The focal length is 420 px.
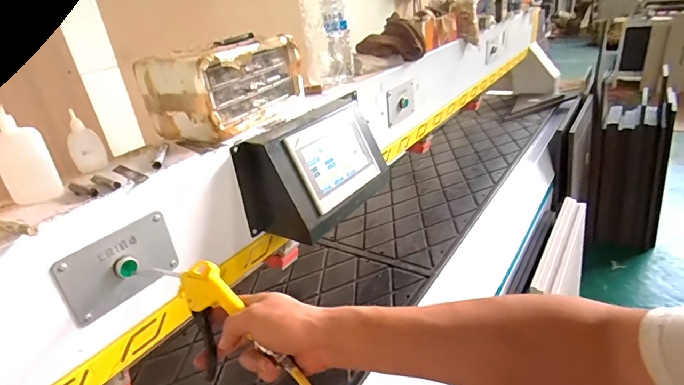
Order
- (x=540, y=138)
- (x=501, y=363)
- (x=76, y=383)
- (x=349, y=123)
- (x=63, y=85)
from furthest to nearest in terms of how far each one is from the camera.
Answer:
(x=540, y=138), (x=63, y=85), (x=349, y=123), (x=76, y=383), (x=501, y=363)

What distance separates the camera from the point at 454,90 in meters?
1.552

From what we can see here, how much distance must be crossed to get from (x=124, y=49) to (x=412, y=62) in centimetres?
124.6

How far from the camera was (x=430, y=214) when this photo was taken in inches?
52.45

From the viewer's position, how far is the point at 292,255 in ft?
3.364

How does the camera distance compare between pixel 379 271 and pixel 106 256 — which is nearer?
pixel 106 256

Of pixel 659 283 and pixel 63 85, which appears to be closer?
pixel 63 85

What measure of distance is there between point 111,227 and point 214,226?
18.3 centimetres

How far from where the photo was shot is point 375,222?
1317 mm

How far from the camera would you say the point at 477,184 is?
1.487 metres

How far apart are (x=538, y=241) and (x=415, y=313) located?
1562mm

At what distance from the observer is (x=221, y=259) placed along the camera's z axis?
28.77 inches

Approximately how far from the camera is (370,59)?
107.4 cm

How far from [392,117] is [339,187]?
42.3 cm

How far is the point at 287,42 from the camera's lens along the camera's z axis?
82.0 centimetres

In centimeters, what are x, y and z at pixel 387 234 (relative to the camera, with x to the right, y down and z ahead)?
(13.9, 13.1, 128.2)

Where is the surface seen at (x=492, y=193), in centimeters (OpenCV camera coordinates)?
(51.7, 0.3, 142.9)

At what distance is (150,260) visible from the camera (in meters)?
0.596

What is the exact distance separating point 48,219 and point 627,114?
2660mm

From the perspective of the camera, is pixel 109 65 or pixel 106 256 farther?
pixel 109 65

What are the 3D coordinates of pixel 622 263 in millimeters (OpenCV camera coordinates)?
(1542, 391, 2285)

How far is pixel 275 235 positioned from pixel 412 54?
0.668m

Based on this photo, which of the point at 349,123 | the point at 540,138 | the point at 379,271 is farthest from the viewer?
the point at 540,138
